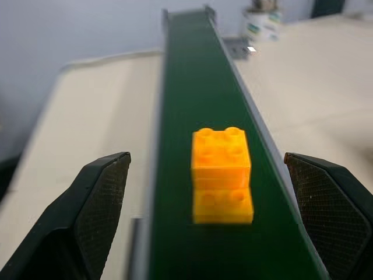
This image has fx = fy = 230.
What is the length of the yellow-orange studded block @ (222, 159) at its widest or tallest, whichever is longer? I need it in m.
0.047 m.
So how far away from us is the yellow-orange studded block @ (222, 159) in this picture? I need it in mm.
Approximately 106 mm.
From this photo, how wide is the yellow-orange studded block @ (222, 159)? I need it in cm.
I'd say 2.7 cm.
